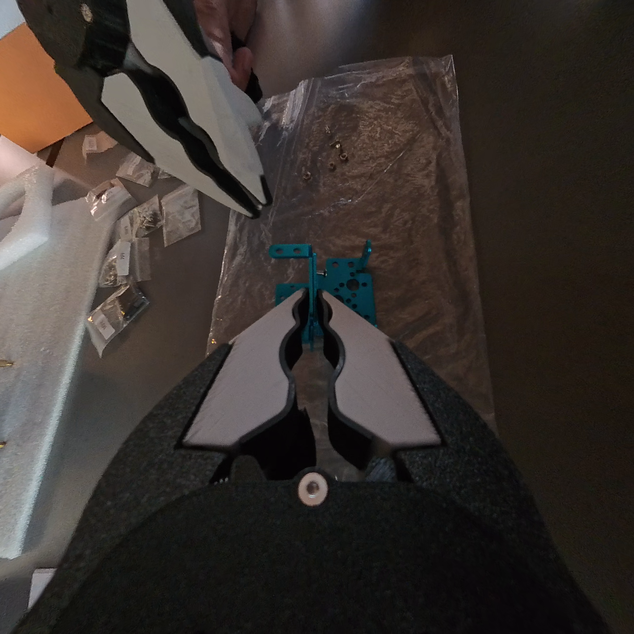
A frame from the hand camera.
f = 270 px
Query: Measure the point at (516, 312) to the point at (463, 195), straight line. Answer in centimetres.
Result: It's about 7.9 cm.
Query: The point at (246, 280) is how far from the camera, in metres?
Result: Estimated at 0.199 m.
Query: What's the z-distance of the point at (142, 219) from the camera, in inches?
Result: The point at (142, 219) sits about 9.9 in away.
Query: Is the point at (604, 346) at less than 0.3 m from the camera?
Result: Yes
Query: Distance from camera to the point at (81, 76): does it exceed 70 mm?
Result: Yes
